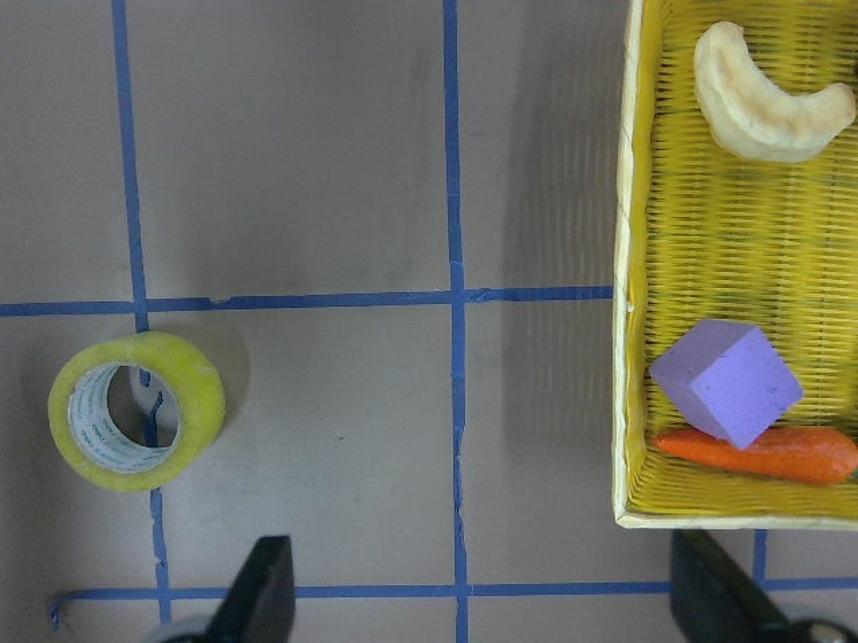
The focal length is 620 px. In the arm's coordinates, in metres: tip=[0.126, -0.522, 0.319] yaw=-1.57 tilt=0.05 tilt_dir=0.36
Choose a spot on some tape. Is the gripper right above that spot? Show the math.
Tape: pixel (109, 458)
Spot straight below the gripper: (458, 374)
Error right in the image ~ -0.259 m
Error up in the image ~ -0.055 m
Image right, in the arm's axes = (cos(yaw), sin(yaw)) = (cos(-1.57), sin(-1.57)) = (0.001, -1.000)
Image up, in the arm's axes = (-sin(yaw), cos(yaw)) = (1.000, 0.001)
Move = error right * image right + error up * image up = -0.259 * (0.001, -1.000) + (-0.055) * (1.000, 0.001) = (-0.055, 0.259) m
Goal = tip + move = (0.126, -0.522) + (-0.055, 0.259) = (0.071, -0.263) m
Length of the move = sqrt((-0.055)**2 + 0.259**2) = 0.265 m
Lined up (within 0.02 m)? 0.265 >= 0.02, so no
